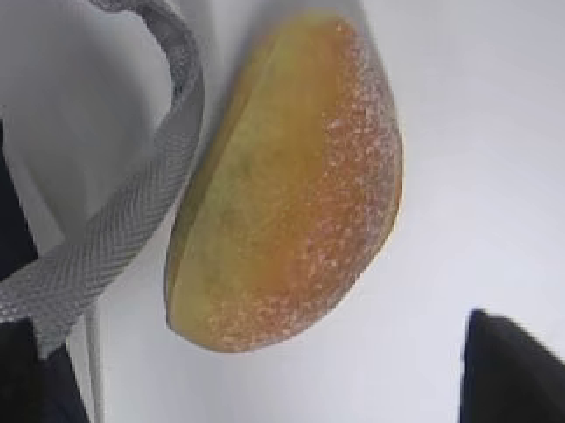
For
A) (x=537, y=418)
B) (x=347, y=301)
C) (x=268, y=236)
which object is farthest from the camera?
(x=347, y=301)

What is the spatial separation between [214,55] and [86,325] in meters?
0.12

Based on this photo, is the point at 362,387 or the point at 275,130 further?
the point at 362,387

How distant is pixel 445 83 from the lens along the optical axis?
0.30 m

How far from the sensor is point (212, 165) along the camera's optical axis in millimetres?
264

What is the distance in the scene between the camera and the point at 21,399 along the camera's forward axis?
0.11m

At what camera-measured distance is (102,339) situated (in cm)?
34.4

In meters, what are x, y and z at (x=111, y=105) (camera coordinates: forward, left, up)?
(0.322, 0.065, 0.040)

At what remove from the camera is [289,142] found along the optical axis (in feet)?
0.82

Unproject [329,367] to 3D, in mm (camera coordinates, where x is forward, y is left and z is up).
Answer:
(329, -18, -60)

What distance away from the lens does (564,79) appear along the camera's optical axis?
0.29m

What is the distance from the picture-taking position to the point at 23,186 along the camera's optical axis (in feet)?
1.10

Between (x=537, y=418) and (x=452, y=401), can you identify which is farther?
(x=452, y=401)

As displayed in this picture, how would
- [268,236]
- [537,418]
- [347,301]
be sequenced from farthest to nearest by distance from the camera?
[347,301] → [268,236] → [537,418]

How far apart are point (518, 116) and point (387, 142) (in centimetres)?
6.1

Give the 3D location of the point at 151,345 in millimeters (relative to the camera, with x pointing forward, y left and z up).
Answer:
(340, 52, -53)

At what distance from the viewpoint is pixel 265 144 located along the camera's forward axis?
0.833 ft

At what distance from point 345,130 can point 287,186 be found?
0.94 inches

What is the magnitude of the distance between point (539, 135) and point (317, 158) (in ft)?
0.30

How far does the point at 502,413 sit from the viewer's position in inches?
4.08

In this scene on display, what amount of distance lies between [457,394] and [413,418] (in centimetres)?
1.9

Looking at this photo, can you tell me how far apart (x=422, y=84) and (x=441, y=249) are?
2.35 inches
